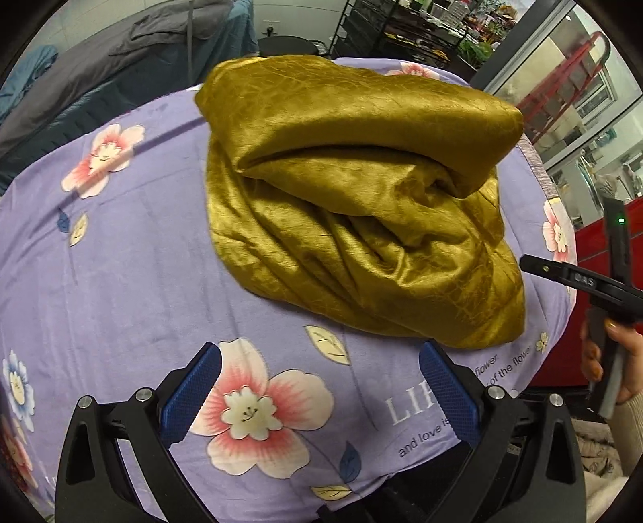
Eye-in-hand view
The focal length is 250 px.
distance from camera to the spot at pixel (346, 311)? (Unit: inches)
9.2 inches
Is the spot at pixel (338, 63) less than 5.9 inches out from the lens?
no
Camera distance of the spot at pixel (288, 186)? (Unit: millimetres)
167 millimetres
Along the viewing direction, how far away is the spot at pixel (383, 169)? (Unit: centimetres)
14.6 centimetres
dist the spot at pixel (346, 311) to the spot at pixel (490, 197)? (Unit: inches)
9.8 inches
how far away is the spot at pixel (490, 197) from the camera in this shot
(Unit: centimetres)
26.9 centimetres
